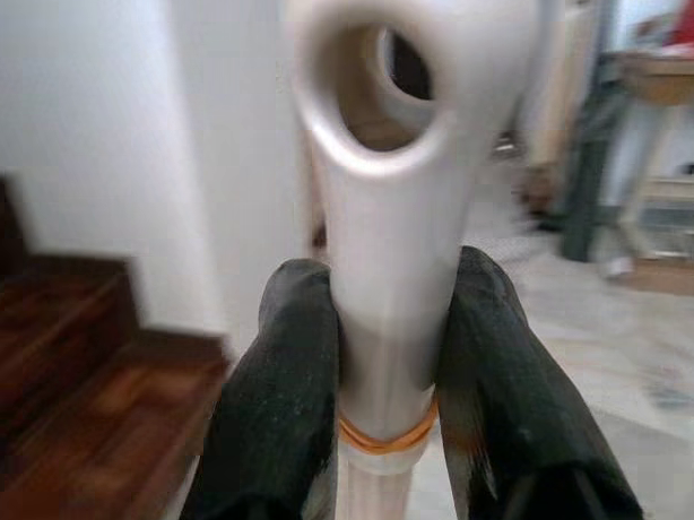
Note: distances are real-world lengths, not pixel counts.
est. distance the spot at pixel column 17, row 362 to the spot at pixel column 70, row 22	22.9 in
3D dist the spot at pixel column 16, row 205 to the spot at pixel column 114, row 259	8.8 in
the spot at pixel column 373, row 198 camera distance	2.4 in
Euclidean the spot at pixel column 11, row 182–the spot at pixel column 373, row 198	42.4 in
